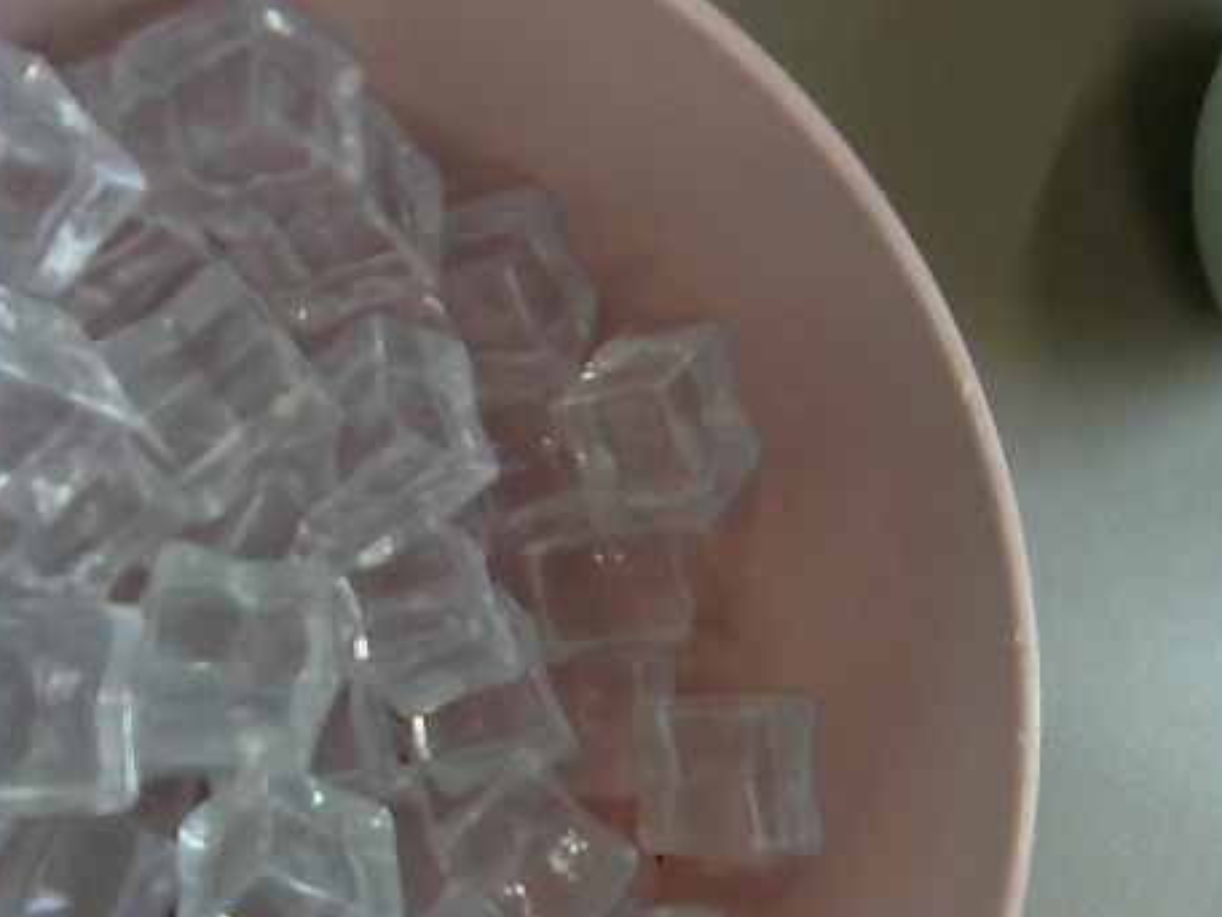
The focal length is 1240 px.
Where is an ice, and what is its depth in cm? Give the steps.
Location: (727, 760)
Opposite edges: (641, 781), (813, 781)
Size in the image = 813 − 641 = 172 px
True size ≈ 2.6 cm
Depth = focal length × true size ÷ size in the image = 1240 × 2.6 ÷ 172 = 18.7 cm
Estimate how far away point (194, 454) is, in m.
0.16
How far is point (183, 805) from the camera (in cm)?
16.3
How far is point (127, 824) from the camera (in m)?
0.16
